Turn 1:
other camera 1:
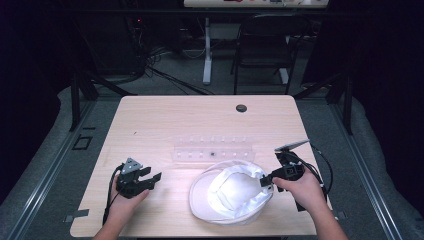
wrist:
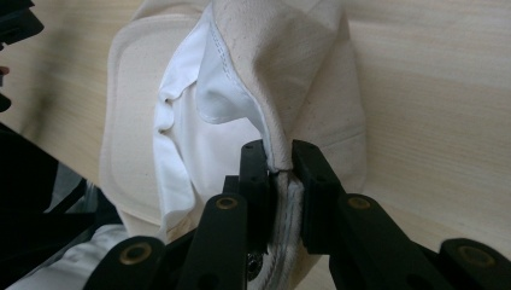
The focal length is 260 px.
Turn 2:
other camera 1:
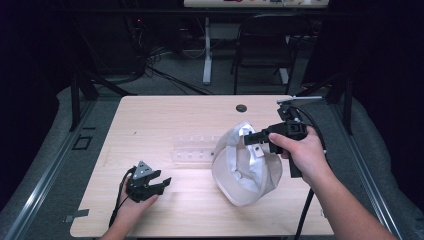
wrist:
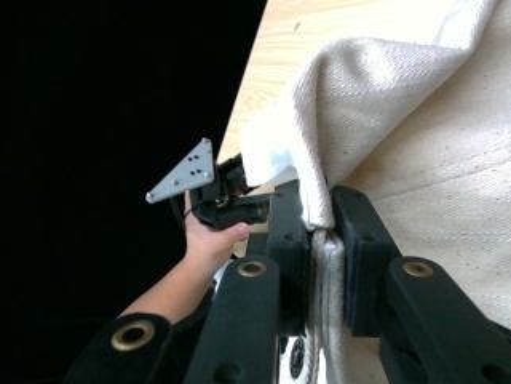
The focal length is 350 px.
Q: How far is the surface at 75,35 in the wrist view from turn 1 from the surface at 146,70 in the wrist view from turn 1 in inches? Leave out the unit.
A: 6.0
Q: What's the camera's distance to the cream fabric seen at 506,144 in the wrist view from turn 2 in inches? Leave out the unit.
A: 5.6
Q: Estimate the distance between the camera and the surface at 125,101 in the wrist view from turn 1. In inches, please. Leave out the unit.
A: 11.0
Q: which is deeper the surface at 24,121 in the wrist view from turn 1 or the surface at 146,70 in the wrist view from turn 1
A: surface at 24,121 in the wrist view from turn 1
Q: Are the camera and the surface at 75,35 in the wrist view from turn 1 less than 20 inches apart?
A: Yes.
